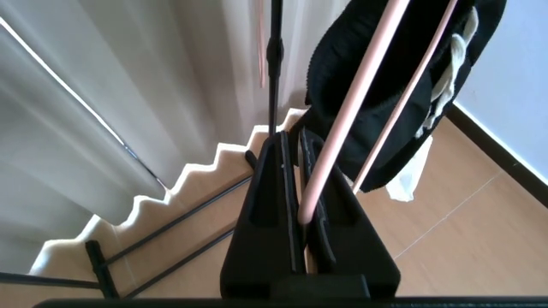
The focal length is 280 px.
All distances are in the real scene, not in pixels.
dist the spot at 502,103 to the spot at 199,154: 1.37 meters
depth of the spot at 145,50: 0.67 meters
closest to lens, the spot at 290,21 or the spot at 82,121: The spot at 82,121
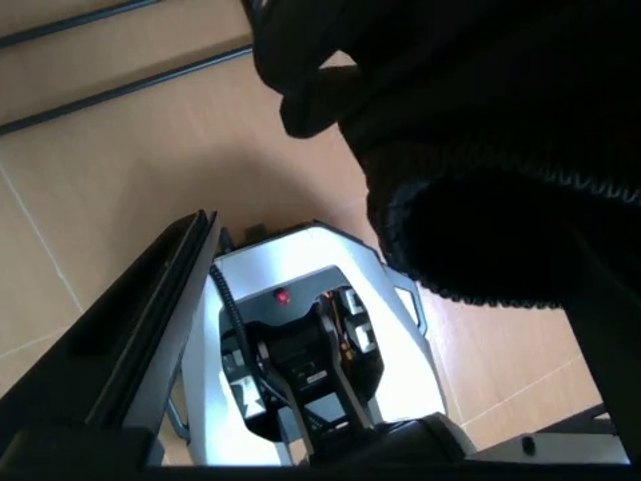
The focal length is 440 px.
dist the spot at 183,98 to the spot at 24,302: 0.62 meters
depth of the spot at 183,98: 1.09 meters
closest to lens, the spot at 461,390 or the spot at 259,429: The spot at 259,429
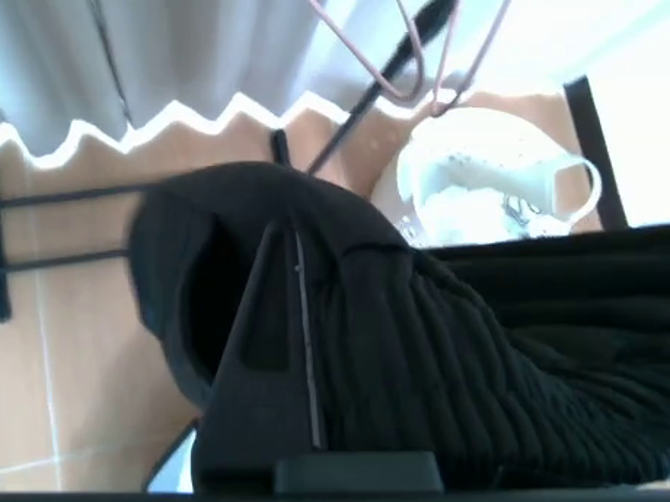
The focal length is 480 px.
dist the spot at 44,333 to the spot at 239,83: 0.79 meters
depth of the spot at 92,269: 1.15 meters
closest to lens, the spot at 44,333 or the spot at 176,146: The spot at 44,333
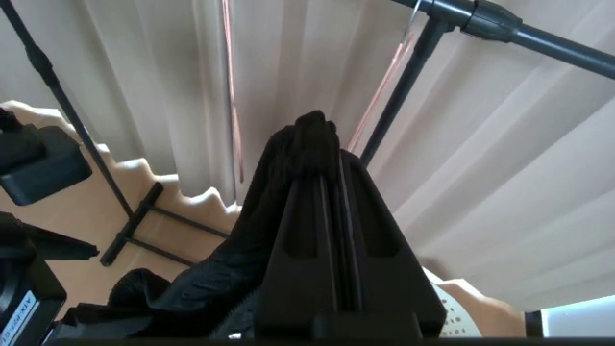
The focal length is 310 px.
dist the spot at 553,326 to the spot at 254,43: 1.58 meters
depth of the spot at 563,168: 0.73 meters
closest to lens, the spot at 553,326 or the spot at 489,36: The spot at 489,36
